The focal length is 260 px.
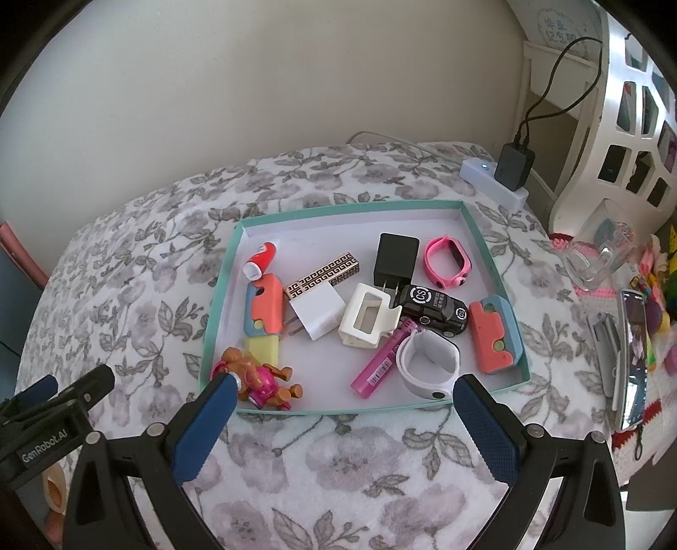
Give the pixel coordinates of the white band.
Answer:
(427, 364)

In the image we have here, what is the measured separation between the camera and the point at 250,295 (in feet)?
0.856

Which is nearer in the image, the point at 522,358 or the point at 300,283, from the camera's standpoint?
the point at 522,358

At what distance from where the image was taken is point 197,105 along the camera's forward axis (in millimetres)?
379

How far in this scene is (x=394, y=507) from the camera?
16.0 cm

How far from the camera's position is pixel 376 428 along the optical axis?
20.1 cm

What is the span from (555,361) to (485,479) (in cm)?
14.3

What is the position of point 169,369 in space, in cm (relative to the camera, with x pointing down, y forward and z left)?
(8.3, 24.9, 20.4)

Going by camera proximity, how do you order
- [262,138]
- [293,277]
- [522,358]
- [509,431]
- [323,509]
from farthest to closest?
[262,138]
[293,277]
[522,358]
[323,509]
[509,431]

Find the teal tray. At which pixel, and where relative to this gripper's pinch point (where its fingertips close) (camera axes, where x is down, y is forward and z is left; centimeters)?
[395, 220], offset (-13.7, 19.3, -6.6)

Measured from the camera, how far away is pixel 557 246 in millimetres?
292

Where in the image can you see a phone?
(632,356)

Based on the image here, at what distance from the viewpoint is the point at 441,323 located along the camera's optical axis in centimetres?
22.6

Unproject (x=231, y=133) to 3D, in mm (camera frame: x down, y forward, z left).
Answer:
(-361, 450, 244)

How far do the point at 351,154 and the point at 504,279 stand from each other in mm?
349

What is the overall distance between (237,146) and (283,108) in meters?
0.137

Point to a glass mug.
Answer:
(601, 254)

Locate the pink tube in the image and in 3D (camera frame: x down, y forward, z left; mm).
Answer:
(379, 368), at (60, 214, -31)

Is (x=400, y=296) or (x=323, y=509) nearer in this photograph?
(x=323, y=509)

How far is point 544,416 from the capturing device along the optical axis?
17.8 cm

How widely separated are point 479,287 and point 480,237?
0.059 metres

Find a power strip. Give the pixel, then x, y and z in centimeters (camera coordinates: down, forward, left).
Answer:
(491, 177), at (-18.6, 32.4, -22.8)

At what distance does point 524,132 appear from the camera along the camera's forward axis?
0.397 meters
